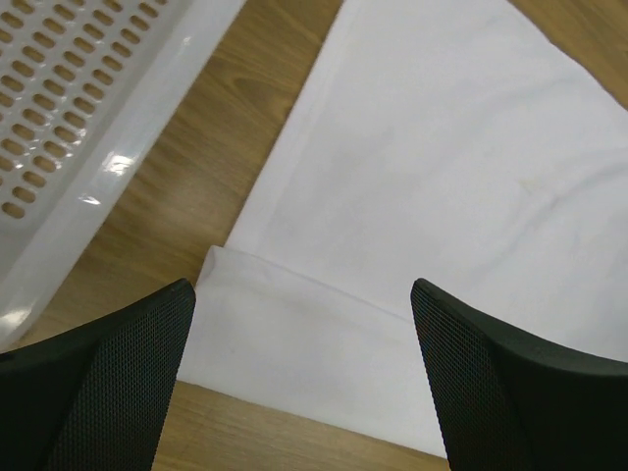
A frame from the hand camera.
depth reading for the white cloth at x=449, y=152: 29.6 cm.
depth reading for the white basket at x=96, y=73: 21.3 cm.
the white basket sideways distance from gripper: 11.7 cm left.
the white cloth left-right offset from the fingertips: 10.9 cm right.
